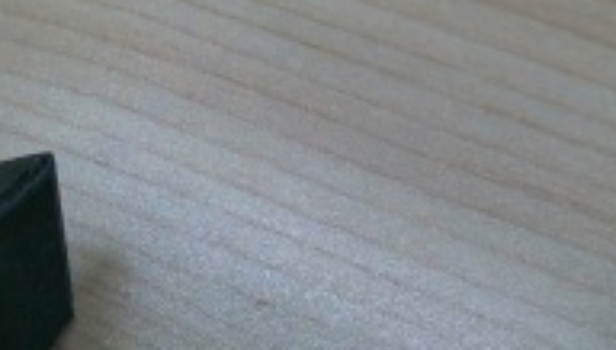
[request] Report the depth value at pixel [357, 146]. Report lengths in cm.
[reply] About 10.7 cm.
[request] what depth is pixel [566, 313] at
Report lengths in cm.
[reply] 9.6 cm from the camera.
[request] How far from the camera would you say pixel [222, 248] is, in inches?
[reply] 4.0 in from the camera.
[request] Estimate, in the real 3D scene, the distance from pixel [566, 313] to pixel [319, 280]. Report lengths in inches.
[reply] That's roughly 1.4 in.
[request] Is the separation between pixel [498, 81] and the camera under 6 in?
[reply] yep
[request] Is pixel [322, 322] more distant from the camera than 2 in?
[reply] yep
